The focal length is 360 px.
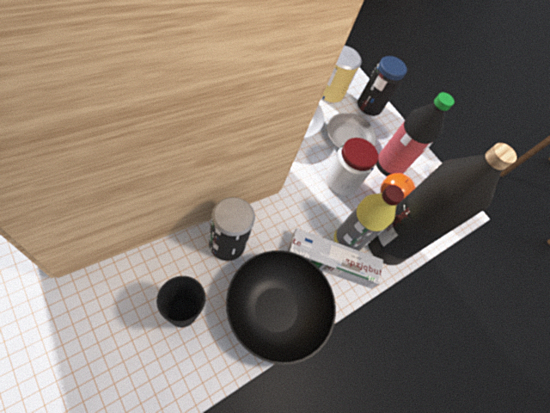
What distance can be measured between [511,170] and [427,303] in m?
0.93

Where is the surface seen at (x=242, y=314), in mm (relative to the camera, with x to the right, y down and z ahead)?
(-53, 176, 588)

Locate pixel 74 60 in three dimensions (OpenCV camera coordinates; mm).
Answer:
(-154, -112, 276)

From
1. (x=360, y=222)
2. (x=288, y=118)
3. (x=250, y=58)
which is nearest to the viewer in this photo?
(x=250, y=58)

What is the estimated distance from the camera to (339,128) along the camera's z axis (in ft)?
2.73

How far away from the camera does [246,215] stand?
1.801 feet

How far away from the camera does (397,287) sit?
1.40 metres

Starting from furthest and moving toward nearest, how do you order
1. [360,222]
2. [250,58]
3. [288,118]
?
1. [360,222]
2. [288,118]
3. [250,58]

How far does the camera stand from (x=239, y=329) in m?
0.56

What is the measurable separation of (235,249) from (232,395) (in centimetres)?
73.7

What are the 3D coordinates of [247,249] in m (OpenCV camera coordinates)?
(-0.051, 0.077, 0.655)

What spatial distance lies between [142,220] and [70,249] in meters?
0.10

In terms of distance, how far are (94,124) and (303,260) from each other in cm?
39.2

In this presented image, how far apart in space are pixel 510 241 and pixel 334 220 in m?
1.30

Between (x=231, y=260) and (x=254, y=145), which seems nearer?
(x=254, y=145)

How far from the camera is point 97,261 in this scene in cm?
58.6

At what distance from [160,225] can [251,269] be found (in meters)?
0.17

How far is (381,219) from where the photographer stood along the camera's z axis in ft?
1.87

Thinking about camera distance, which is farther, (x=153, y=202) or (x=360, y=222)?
(x=360, y=222)

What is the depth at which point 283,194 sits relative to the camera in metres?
0.72

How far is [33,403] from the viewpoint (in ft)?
1.61

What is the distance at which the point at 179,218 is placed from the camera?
0.60 m

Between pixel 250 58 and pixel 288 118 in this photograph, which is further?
pixel 288 118
